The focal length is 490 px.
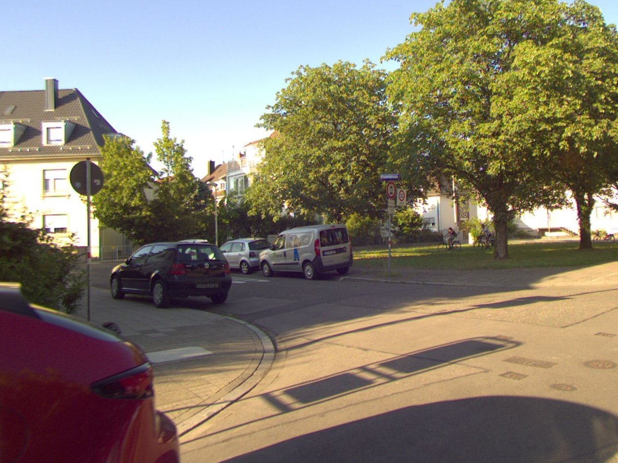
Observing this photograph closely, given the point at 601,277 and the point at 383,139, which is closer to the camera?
the point at 601,277

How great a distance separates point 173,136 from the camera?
32291 millimetres

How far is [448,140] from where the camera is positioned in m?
18.6

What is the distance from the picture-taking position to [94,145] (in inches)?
1350

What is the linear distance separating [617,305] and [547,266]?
8.29 metres

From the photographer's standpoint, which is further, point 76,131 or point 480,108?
point 76,131

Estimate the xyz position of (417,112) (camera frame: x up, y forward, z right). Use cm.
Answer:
(479, 2007, 452)

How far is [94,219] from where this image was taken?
34655mm

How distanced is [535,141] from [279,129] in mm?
13897

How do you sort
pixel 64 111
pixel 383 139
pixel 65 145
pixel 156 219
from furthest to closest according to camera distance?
pixel 64 111, pixel 65 145, pixel 156 219, pixel 383 139

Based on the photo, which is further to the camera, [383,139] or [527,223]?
[527,223]

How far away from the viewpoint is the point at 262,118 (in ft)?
86.6

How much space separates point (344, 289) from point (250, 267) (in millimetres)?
9978

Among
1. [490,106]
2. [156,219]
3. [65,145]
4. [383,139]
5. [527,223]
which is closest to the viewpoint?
[490,106]

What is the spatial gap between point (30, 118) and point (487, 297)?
38164 mm

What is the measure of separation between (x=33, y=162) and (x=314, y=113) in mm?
22765

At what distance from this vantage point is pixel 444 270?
53.6 feet

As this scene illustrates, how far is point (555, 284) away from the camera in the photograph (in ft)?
42.0

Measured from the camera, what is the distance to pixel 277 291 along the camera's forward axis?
1240 cm

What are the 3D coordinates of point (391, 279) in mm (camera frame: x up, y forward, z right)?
(-1426, 15126, 2578)

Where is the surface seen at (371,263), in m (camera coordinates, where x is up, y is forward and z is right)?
(-1.26, 19.85, 2.56)

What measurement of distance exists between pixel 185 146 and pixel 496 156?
913 inches

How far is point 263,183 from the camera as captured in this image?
24.6 meters
